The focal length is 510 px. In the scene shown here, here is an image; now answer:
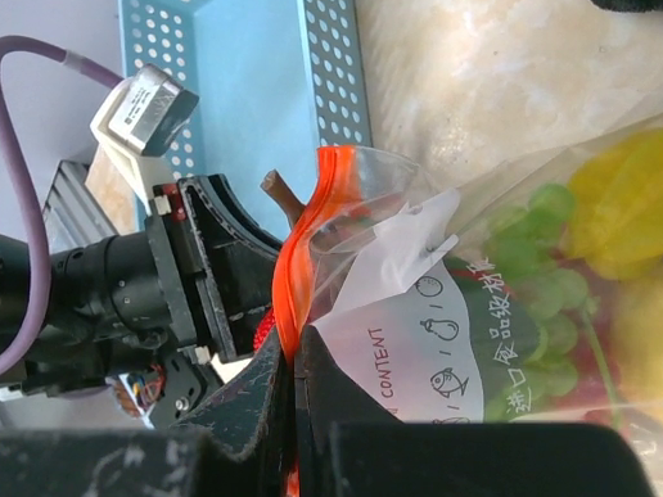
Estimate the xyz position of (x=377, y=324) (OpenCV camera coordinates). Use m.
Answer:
(0.014, 0.024, 0.158)

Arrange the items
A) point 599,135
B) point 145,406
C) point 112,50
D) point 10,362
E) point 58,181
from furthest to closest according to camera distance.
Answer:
point 58,181 → point 112,50 → point 145,406 → point 599,135 → point 10,362

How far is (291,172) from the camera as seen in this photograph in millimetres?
438

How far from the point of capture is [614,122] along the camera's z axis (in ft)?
0.98

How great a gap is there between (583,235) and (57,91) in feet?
2.08

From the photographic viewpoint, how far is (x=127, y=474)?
31 mm

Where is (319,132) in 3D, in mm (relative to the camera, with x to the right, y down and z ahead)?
(-8, -73, 322)

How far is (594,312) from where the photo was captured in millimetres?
247

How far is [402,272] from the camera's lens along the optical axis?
16.5 centimetres

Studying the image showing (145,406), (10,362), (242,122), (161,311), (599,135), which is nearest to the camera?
(10,362)

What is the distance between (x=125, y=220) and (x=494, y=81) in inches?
17.57

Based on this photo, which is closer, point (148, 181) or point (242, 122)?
point (148, 181)

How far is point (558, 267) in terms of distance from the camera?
251mm

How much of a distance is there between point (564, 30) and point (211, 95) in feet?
1.06

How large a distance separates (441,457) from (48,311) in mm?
274

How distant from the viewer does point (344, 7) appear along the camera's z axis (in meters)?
0.39

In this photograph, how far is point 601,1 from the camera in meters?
0.26

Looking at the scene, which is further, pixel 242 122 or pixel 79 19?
pixel 79 19

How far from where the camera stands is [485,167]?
0.34 metres

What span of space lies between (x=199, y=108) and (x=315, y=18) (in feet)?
0.68

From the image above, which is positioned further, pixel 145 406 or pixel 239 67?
pixel 145 406

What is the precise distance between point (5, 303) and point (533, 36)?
33.4 cm

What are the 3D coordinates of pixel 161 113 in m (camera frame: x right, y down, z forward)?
(-0.087, -0.069, 0.253)
